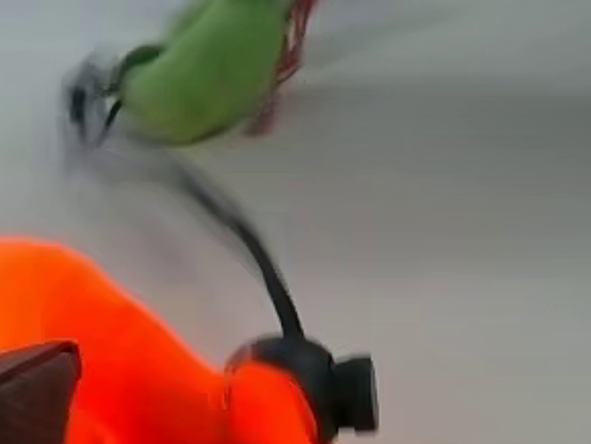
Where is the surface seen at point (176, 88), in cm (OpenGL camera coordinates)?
(-3.3, 3.7, -22.9)

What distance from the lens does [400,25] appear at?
28.2 centimetres

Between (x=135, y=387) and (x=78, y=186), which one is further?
(x=78, y=186)

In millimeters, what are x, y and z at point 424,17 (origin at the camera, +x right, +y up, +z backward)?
(44, 70, -286)

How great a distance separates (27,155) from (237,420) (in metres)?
0.160

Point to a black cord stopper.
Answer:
(327, 390)

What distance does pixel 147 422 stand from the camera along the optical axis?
11.8 centimetres

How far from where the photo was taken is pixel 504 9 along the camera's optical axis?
28.5cm

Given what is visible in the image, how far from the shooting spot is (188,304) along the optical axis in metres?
0.173

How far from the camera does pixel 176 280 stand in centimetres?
18.2

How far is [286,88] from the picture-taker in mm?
255

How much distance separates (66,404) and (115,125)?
0.165 metres

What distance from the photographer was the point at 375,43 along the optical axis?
0.894 ft

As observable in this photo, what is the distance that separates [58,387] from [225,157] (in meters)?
0.138

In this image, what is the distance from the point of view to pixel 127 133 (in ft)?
0.801
